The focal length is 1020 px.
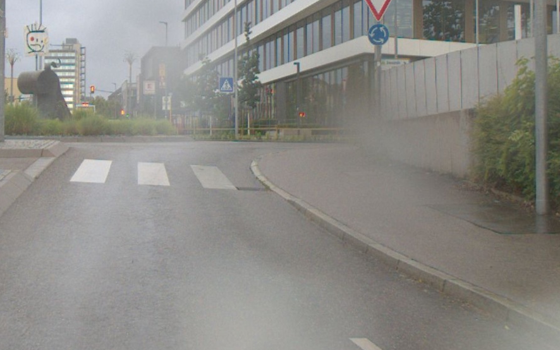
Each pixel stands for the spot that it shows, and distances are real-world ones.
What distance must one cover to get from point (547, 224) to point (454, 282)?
3.88 metres

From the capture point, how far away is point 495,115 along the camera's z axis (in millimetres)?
13967

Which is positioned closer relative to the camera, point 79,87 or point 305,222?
point 79,87

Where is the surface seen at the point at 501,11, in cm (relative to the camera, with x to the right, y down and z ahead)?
(1588, -1132, 7518)

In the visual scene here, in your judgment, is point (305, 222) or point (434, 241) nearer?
point (434, 241)

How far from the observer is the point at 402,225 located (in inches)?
447

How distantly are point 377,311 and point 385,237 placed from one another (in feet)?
9.18

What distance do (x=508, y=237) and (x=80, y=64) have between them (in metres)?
4.45

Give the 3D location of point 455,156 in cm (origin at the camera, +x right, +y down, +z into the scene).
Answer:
(267, -28, 1607)

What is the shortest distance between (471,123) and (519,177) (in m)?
2.74

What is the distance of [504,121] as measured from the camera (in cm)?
1369

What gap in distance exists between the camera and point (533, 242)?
33.0 feet

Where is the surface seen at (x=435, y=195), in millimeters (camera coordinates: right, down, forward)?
(2078, 254, 14209)

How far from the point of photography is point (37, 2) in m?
9.36

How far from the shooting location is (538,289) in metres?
7.97

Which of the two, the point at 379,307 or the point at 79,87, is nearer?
the point at 379,307

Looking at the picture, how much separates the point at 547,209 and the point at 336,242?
2.78 m

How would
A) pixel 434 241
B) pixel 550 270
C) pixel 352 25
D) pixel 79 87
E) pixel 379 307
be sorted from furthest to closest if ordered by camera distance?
1. pixel 352 25
2. pixel 434 241
3. pixel 79 87
4. pixel 550 270
5. pixel 379 307

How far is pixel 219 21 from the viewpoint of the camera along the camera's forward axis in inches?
2061

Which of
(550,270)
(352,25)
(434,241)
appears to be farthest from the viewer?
(352,25)

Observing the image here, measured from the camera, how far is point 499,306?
7605 mm

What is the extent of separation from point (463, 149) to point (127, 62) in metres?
22.0

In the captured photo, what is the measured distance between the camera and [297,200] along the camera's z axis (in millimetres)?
13772
